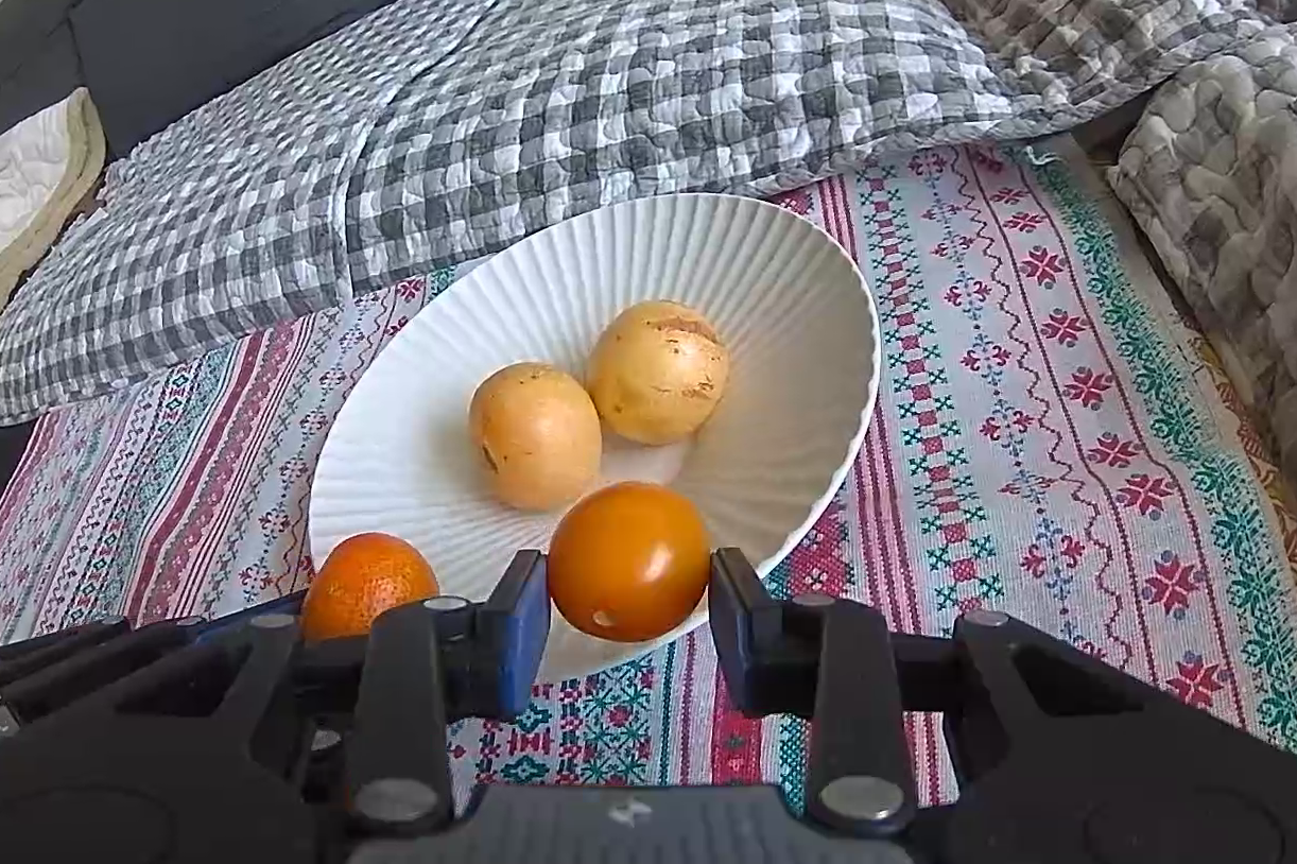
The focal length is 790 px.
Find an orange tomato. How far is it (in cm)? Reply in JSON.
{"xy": [630, 553], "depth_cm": 13.2}
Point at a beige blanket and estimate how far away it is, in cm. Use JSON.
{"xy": [5, 203], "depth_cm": 98.4}
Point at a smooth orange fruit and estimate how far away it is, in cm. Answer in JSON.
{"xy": [370, 572], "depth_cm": 17.8}
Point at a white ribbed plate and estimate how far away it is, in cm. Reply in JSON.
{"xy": [790, 309], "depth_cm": 26.7}
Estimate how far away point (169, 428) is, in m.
0.454
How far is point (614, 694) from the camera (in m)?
0.225
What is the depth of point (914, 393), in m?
0.256
